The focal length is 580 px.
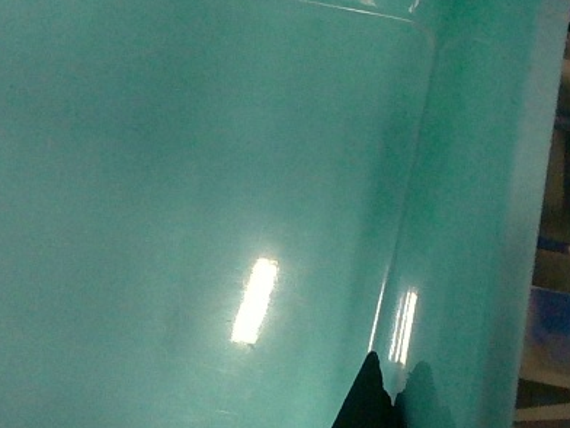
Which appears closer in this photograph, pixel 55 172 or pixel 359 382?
pixel 359 382

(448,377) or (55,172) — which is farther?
(55,172)

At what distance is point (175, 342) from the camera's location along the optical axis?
0.166 m

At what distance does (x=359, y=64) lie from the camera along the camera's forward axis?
0.178 m

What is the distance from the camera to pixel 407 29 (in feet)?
0.580

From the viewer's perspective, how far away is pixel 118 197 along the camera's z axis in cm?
17.9

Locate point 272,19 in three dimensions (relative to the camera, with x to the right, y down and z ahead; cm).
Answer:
(-0.3, -6.0, 18.4)

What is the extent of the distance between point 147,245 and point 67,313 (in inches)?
1.17

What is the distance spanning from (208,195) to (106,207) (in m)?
0.030

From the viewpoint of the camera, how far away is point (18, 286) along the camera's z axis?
0.579 feet

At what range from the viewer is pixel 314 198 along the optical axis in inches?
6.74

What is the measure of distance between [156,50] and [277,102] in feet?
0.138

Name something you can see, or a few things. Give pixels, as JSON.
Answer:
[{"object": "wall", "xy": [470, 239]}]

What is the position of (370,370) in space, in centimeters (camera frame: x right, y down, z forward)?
(1.3, 2.3, 8.6)

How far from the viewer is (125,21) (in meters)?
0.191

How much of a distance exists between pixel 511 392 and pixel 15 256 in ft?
0.511

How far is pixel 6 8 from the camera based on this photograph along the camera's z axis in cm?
19.7
